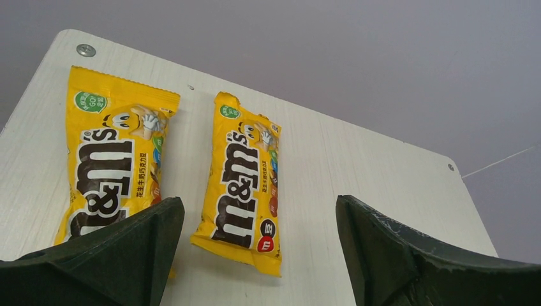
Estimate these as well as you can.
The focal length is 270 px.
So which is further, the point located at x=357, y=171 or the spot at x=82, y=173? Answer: The point located at x=357, y=171 is the more distant one.
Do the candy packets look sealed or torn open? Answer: The candy packets look sealed.
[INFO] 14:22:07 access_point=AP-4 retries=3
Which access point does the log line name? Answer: AP-4
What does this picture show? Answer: Two yellow M&M's packets lie on a pale board, with the dark fingers of a gripper at the bottom of the view.
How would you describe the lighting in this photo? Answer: Fairly dim and soft
